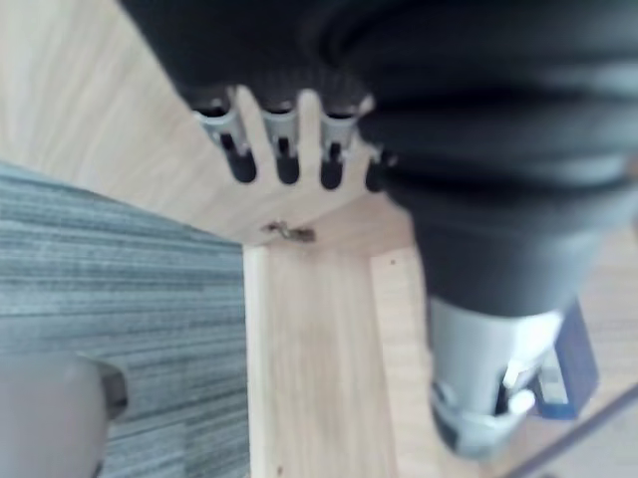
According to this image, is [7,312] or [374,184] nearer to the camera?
[374,184]

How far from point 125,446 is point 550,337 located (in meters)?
0.566

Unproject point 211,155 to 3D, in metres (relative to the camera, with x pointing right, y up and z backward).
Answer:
(-0.127, 0.100, -0.334)

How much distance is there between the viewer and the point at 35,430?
155 mm

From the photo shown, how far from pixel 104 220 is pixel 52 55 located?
1.030 feet

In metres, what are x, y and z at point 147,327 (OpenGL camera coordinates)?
(-0.292, -0.132, -0.490)

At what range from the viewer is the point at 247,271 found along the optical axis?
0.625 meters

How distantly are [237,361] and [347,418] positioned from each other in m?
0.265

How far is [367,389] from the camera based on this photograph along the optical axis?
69.9cm

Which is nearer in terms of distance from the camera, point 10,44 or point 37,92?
point 10,44

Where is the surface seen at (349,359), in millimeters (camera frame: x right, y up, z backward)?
(50, -258, -683)

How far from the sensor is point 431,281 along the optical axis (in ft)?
0.242

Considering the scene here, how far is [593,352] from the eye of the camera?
1.614 ft

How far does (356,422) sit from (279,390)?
0.703 ft

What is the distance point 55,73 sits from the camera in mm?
243

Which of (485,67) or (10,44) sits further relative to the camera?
(10,44)

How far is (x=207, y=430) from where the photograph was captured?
516 mm

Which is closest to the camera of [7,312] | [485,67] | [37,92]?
[485,67]

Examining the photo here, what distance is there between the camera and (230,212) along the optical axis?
466mm

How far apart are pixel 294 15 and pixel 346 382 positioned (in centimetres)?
70.1

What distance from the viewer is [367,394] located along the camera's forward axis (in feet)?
2.282

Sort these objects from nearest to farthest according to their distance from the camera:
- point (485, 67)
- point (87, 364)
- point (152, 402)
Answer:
1. point (485, 67)
2. point (87, 364)
3. point (152, 402)

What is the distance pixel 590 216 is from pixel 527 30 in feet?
0.096
